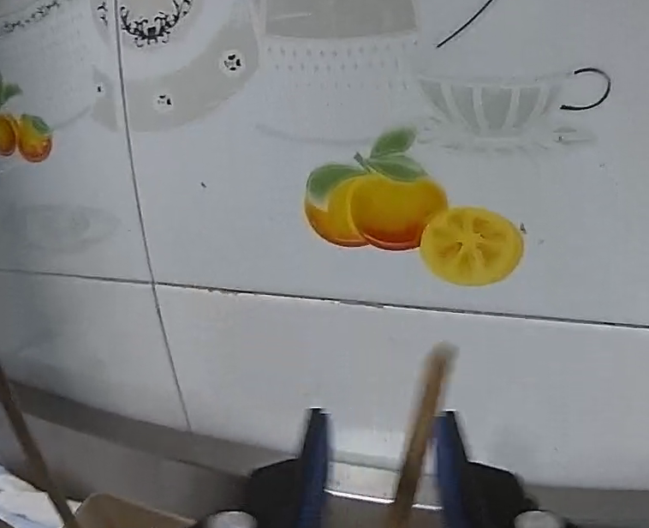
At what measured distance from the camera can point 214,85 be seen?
0.235m

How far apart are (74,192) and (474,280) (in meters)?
0.230

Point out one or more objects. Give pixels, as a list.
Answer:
- blurred wooden stick [421,448]
- flat wooden blade [403,495]
- wooden handle [35,457]

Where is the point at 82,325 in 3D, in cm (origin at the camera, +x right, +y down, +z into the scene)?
(-16.6, 4.0, 33.3)

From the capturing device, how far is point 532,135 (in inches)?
7.85

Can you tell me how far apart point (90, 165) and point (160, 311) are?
96 mm

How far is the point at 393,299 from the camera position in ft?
0.821

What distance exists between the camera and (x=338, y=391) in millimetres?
283

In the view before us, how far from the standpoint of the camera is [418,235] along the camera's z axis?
0.765 feet

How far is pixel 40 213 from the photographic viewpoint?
0.305 metres

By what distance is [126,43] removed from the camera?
0.240m

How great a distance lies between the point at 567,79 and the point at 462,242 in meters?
0.085

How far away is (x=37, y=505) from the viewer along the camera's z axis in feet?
1.215

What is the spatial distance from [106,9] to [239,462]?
273mm

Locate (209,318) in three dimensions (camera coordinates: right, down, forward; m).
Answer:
(-0.065, 0.030, 0.292)

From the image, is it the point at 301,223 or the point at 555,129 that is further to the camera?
the point at 301,223

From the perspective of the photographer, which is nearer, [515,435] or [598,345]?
[598,345]

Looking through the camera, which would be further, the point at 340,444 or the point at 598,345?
the point at 340,444
